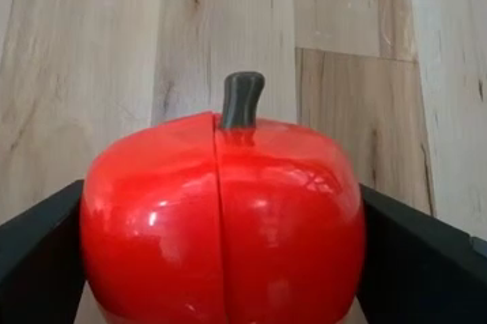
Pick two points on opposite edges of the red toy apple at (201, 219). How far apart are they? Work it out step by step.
Actual size ≈ 4.9 cm
Edges: (82, 219), (362, 219)
Size in the image = 362 − 82 = 280 px
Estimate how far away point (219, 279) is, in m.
0.07
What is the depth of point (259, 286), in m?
0.07
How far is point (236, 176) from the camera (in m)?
0.07
